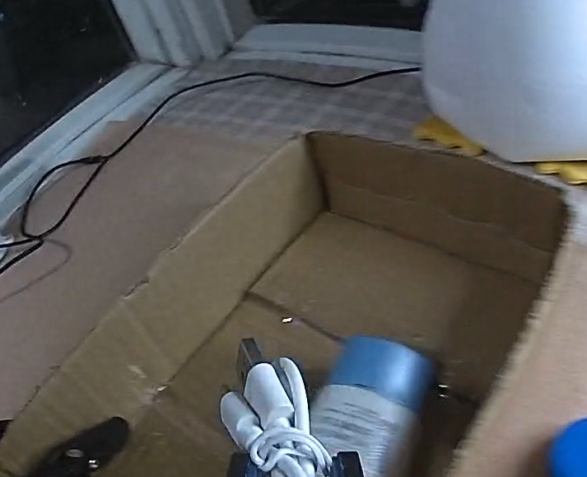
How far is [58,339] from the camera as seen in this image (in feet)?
1.047

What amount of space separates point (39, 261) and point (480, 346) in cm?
34.8

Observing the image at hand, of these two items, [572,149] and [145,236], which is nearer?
[572,149]

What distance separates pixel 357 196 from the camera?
0.998ft

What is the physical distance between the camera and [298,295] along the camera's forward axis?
28.2 cm

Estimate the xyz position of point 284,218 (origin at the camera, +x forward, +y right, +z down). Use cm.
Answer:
(30.9, -0.5, -1.2)

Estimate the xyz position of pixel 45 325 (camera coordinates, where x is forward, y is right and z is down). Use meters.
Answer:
(0.334, -0.180, 0.057)

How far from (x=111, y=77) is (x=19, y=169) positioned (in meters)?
0.170

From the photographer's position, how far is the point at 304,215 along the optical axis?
1.052 feet

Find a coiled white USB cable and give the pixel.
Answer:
[283, 449]

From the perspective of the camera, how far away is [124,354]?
0.239 m

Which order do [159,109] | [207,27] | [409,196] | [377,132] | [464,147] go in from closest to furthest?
[409,196]
[464,147]
[377,132]
[159,109]
[207,27]

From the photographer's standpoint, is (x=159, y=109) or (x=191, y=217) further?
(x=159, y=109)

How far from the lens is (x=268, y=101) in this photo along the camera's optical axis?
0.483 m

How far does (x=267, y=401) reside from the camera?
0.387ft

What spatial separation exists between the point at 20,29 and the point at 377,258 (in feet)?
1.559

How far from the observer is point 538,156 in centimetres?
31.3

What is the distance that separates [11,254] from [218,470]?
0.314 metres
